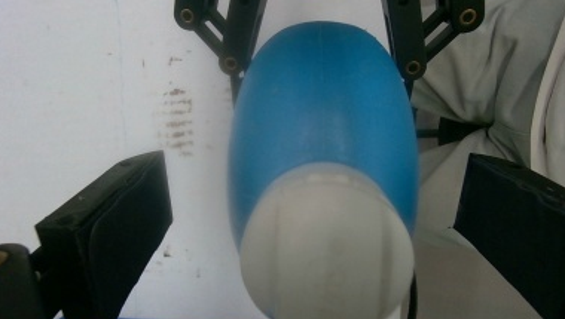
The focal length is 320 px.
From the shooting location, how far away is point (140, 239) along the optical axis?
9.1cm

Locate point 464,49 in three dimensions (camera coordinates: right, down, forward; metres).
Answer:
(0.235, -0.142, 0.412)

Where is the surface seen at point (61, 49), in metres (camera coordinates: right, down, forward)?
(-0.239, -0.119, 0.342)

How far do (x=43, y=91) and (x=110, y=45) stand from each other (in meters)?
0.09

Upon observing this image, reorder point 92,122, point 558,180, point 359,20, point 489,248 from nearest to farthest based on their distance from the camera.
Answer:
point 489,248
point 359,20
point 92,122
point 558,180

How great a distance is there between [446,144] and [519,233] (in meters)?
0.46

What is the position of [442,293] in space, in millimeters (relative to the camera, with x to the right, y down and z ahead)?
(503, 421, 1018)

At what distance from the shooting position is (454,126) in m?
0.52

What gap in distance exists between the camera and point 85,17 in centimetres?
33.6

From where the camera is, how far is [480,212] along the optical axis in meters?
0.10

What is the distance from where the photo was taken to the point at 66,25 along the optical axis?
0.34 metres

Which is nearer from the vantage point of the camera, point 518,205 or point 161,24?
point 518,205

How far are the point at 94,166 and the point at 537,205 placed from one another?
0.39m

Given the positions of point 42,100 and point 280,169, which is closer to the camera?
point 280,169

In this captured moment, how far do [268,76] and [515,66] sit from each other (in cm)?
44.1

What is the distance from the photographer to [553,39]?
368mm

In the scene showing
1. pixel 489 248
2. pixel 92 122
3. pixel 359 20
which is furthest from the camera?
pixel 92 122

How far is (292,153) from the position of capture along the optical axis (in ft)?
0.22

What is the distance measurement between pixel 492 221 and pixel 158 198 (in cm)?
10.1

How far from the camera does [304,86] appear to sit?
73mm

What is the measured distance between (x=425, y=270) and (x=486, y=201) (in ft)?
3.45

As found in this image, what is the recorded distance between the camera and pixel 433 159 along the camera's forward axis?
0.48 meters
